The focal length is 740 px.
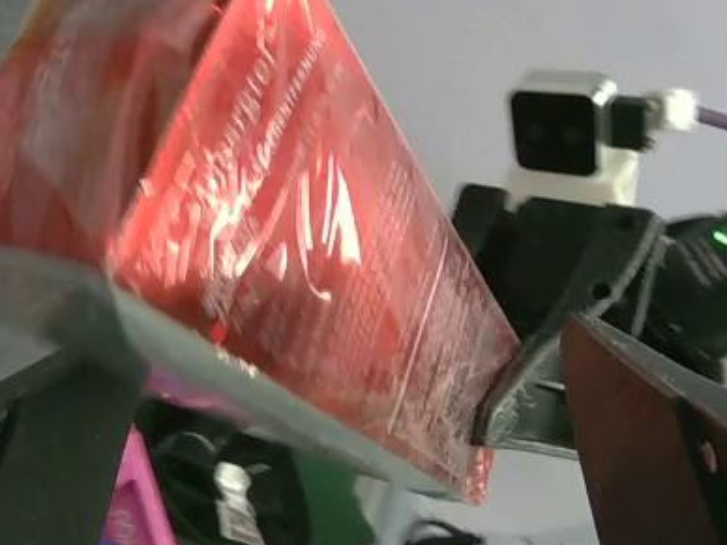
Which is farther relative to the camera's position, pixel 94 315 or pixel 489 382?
pixel 489 382

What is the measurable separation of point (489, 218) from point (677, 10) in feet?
1.713

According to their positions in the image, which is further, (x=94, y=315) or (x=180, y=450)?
(x=180, y=450)

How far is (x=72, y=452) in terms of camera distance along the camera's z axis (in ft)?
0.374

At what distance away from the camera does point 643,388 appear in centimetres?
10.7

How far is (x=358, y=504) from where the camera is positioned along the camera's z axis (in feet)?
2.289

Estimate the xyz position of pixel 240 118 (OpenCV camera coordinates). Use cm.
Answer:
(-1.6, -2.0, 9.6)

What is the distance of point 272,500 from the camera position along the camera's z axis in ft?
1.960

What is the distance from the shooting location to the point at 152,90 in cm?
8.4

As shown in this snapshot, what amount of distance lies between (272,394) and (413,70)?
71.3cm

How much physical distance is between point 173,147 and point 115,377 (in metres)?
0.059

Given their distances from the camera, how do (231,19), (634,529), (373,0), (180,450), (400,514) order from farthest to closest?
(400,514), (373,0), (180,450), (634,529), (231,19)

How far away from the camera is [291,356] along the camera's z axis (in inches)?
4.52

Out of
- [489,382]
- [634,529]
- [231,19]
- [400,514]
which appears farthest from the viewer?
[400,514]

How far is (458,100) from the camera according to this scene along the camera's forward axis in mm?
784

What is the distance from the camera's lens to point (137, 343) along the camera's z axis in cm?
9.4

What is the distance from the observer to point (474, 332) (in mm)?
206

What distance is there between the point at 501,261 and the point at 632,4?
521 millimetres

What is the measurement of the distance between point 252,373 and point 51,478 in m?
0.033

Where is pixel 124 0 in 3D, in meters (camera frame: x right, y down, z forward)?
(-0.032, -0.036, 0.095)

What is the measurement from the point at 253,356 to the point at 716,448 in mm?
60

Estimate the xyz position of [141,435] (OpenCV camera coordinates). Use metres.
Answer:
(-0.163, 0.120, 0.542)

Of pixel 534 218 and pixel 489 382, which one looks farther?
pixel 534 218
